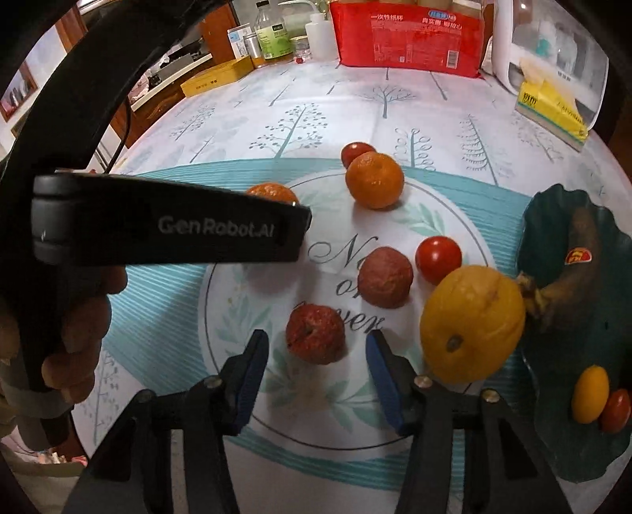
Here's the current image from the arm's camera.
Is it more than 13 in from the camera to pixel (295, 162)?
no
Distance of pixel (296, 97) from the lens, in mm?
roughly 285 mm
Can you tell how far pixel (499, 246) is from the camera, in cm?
roughly 13.5 cm
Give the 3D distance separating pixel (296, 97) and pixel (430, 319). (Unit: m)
roughly 0.343 m
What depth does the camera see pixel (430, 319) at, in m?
roughly 0.096 m
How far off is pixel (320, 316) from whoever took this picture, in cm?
roughly 11.4 cm
